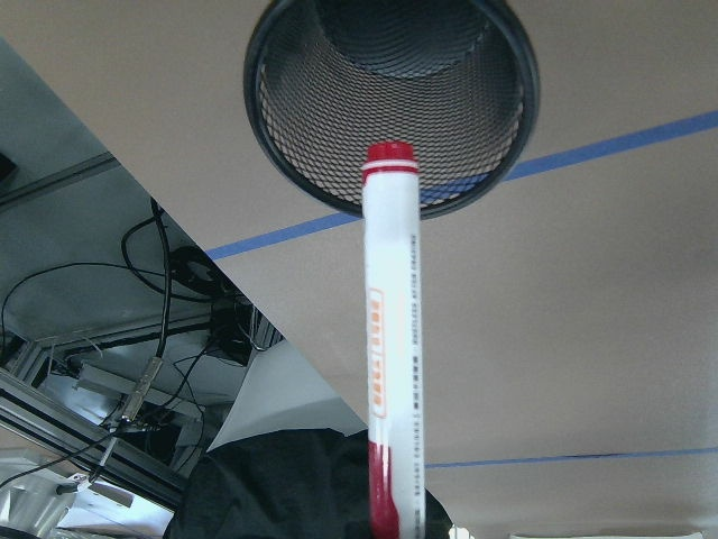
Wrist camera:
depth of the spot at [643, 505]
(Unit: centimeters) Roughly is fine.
Looks like 67 cm.
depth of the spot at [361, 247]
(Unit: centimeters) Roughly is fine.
Looks like 37 cm.
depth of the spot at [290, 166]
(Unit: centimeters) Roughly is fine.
Looks like 19 cm.
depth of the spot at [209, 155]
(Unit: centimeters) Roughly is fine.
Looks like 33 cm.
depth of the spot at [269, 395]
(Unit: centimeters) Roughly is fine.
Looks like 106 cm.
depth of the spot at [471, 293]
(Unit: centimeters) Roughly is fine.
Looks like 39 cm.
